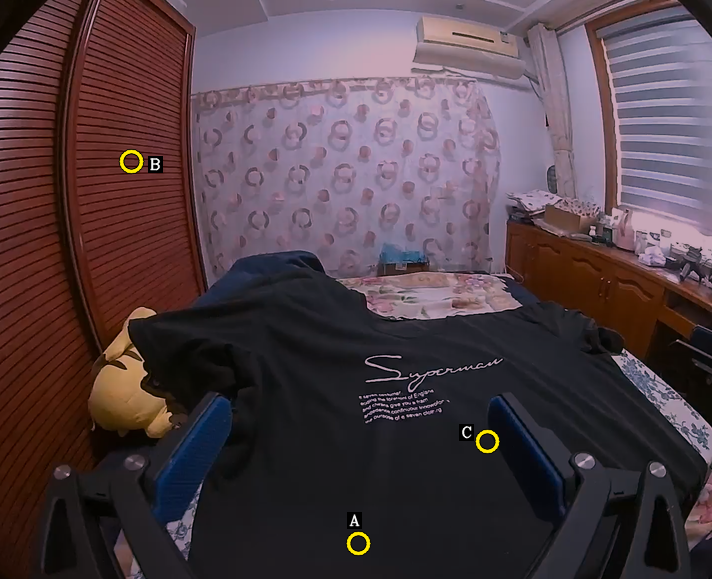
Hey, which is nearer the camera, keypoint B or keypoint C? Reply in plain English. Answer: Keypoint C is closer to the camera.
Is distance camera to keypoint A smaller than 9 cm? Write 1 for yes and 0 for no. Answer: 0
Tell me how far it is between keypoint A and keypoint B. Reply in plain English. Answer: approx 110.9 cm
